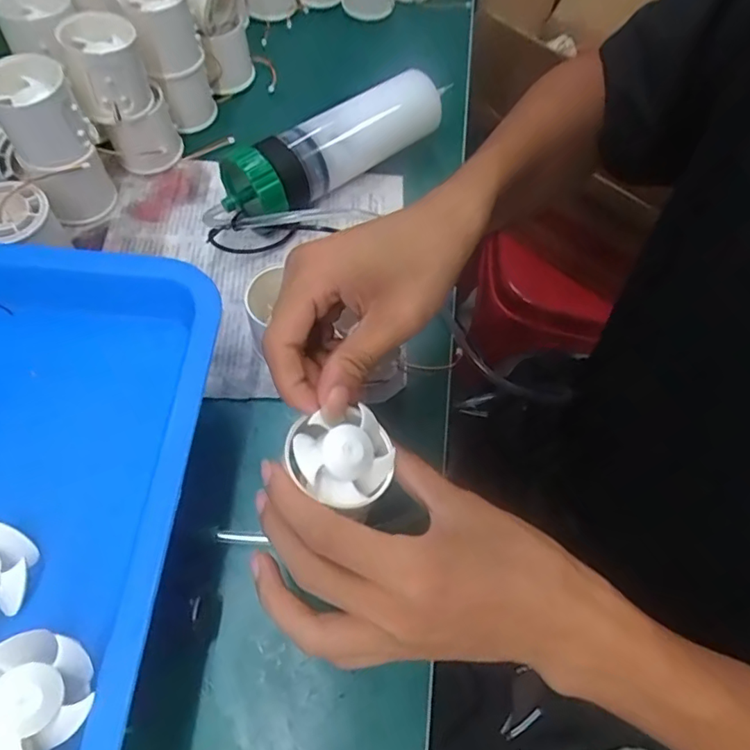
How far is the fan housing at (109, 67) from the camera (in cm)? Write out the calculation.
Opposite edges: (87, 10), (123, 118)
Physical size ≈ 8.1 cm
Size in pixels = √((123 - 87)² + (118 - 10)²) = 114 px
Focal length ≈ 540 px
Depth = focal length × physical size / size in pixels = 540 × 8.1 / 114 = 38.4 cm
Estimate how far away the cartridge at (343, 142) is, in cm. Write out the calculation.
Opposite edges: (222, 203), (441, 99)
Physical size ≈ 19.7 cm
Size in pixels = √((441 - 222)² + (203 - 99)²) = 242 px
Depth = focal length × physical size / size in pixels = 540 × 19.7 / 242 = 44.0 cm
